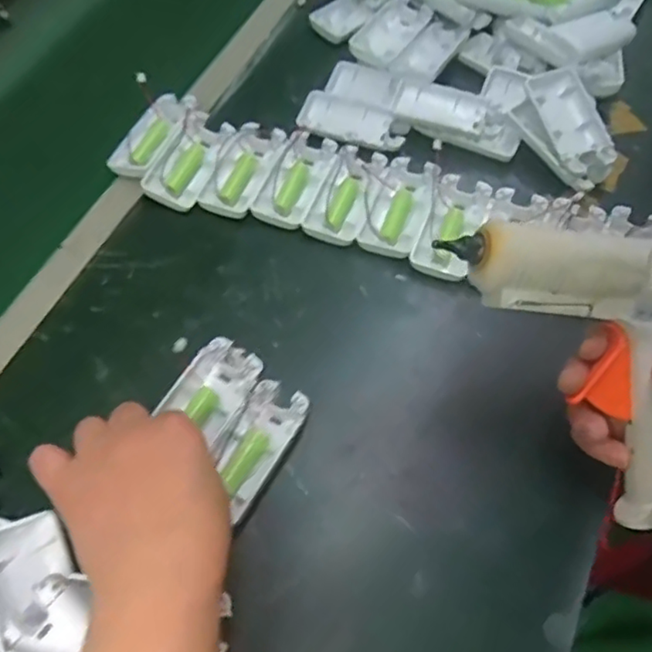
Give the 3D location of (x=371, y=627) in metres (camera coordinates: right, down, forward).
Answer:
(0.027, 0.180, 0.367)

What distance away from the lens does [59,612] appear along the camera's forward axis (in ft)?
1.078

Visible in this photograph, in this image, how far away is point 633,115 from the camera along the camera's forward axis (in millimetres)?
562

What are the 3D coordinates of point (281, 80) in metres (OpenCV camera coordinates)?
(-0.042, -0.233, 0.586)

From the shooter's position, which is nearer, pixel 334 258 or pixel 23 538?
pixel 23 538

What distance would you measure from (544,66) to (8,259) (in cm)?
53.6

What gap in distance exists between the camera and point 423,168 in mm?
521

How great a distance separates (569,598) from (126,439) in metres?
0.273

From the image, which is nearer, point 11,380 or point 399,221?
point 11,380

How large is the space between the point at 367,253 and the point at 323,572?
0.236m

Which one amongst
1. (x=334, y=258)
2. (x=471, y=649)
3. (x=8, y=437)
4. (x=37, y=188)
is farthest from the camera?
(x=37, y=188)

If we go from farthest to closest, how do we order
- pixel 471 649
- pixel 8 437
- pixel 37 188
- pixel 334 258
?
pixel 37 188
pixel 334 258
pixel 8 437
pixel 471 649

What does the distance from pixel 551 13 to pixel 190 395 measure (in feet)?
1.585

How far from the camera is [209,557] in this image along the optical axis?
0.286 meters

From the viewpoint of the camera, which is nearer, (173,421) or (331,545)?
(173,421)

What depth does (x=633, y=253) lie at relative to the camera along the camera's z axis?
0.338 m

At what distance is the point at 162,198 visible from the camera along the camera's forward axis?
507mm

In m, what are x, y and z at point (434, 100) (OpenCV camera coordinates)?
(0.098, -0.204, 0.557)

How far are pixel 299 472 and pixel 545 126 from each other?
355 mm

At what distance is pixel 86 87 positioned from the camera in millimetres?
617

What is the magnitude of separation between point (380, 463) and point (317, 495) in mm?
48

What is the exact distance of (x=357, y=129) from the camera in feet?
1.798

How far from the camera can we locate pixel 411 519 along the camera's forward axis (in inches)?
15.54
